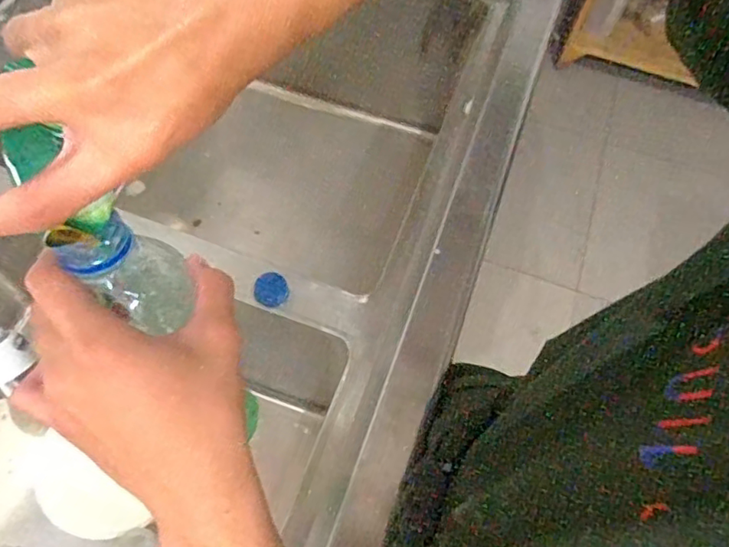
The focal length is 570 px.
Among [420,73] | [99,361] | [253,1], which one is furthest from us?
[420,73]

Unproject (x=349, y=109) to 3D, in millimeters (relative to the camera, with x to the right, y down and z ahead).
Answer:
(-28, -302, 1061)

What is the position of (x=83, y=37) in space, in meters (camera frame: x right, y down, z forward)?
(-0.093, -0.078, 0.190)

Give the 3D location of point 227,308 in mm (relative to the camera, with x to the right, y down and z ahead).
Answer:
(-69, 18, 292)

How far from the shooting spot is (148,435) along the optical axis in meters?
0.25

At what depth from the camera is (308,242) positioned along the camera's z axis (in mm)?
994

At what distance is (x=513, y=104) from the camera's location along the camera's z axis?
977mm

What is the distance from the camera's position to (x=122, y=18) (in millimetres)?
193

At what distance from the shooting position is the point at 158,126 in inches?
8.01

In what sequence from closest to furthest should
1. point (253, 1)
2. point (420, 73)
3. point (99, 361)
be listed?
1. point (253, 1)
2. point (99, 361)
3. point (420, 73)

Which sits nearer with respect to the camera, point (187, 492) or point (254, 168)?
point (187, 492)

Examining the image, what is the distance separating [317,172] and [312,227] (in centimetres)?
10.6

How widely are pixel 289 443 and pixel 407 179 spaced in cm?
53.1

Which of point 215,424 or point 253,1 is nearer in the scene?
point 253,1

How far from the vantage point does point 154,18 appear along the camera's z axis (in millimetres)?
195

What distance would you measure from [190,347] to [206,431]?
0.129 feet

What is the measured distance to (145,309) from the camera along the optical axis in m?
0.28

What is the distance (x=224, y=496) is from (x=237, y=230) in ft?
2.40

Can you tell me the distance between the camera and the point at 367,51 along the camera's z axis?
971 mm

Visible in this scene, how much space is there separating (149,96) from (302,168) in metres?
0.84

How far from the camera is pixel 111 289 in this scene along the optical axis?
10.43 inches

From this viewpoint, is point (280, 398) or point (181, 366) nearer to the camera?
point (181, 366)

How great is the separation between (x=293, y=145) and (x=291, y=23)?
83.1 centimetres
